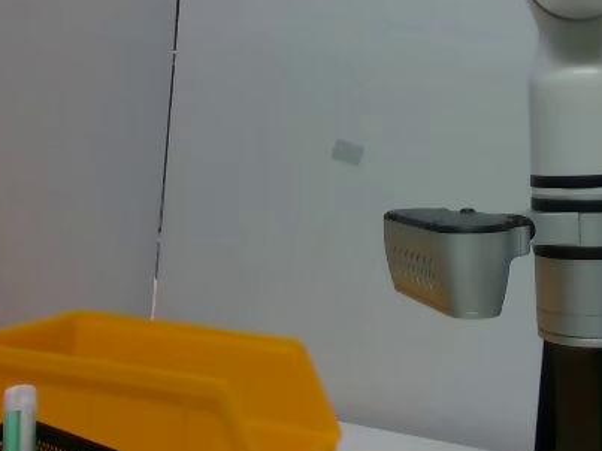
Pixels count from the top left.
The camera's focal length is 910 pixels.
pixel column 172, row 130 vs pixel column 163, row 324 closest: pixel column 163, row 324
depth of pixel column 248, row 406 (centimeters): 65.3
distance from camera to pixel column 218, row 147 (centimeters): 94.1
pixel column 327, row 197 range from camera (centimeters): 90.8
pixel column 495, row 39 z distance from camera (centimeters): 85.3
